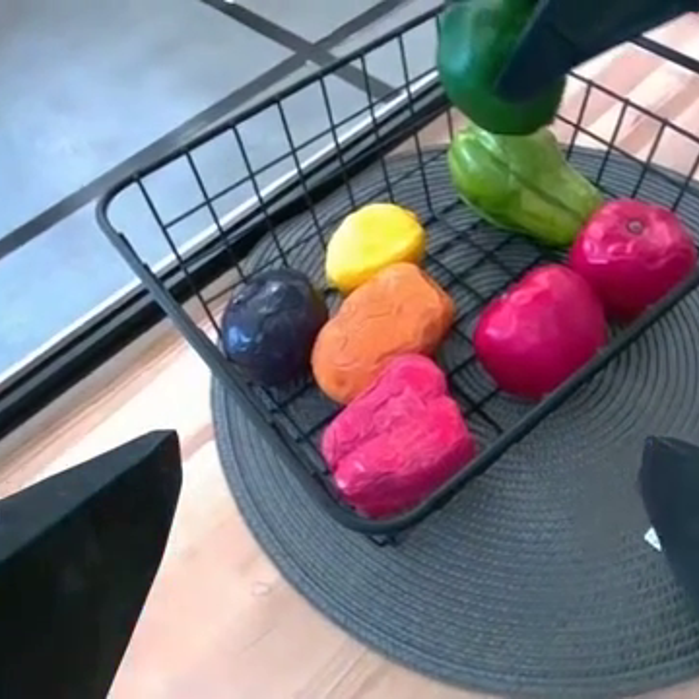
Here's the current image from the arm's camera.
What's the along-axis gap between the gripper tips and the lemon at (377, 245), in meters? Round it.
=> Something like 0.27m.
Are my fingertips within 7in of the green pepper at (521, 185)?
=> No.
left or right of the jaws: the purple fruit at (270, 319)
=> The answer is left.
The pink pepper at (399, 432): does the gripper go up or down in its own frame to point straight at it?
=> Move down.
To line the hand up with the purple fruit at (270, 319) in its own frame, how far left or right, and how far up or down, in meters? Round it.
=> Shift 0.06m to the left and 0.04m down.
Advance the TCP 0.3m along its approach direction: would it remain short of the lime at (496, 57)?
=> No.
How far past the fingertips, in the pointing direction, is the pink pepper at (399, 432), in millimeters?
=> It's 166mm.
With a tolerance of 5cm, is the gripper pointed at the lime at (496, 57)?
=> No.
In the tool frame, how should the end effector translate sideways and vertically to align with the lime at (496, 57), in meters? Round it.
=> Move 0.04m to the right and 0.08m up.
